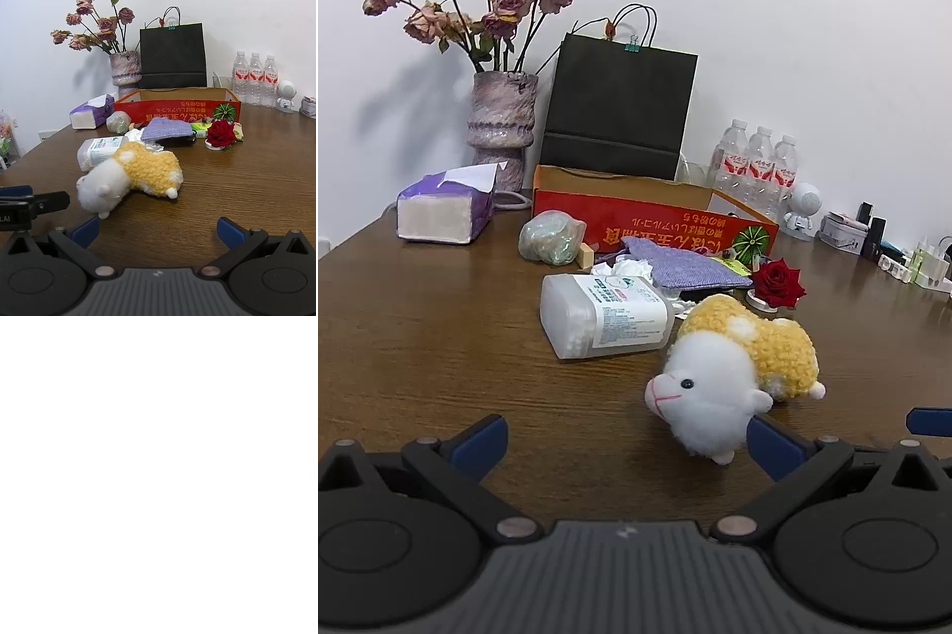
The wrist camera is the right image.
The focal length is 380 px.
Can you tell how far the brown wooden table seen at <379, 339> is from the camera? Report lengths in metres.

0.236

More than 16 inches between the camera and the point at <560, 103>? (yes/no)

Yes.

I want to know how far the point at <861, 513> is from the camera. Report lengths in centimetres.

5.5

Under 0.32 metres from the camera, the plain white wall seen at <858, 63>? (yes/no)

No.

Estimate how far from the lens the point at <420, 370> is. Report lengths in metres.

0.221

